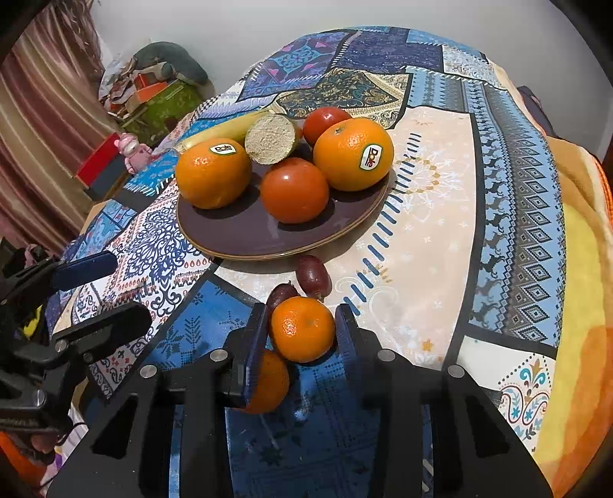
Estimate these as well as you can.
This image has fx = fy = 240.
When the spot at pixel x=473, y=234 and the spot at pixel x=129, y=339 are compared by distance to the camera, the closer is the spot at pixel x=129, y=339.
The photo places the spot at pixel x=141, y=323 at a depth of 9.0 centimeters.
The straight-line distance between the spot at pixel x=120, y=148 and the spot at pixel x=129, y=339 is 101.7 centimeters.
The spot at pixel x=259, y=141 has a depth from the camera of 14.0 centimeters.
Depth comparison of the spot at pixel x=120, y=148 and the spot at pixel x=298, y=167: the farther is the spot at pixel x=120, y=148.
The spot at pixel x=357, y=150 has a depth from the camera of 14.2 centimeters.
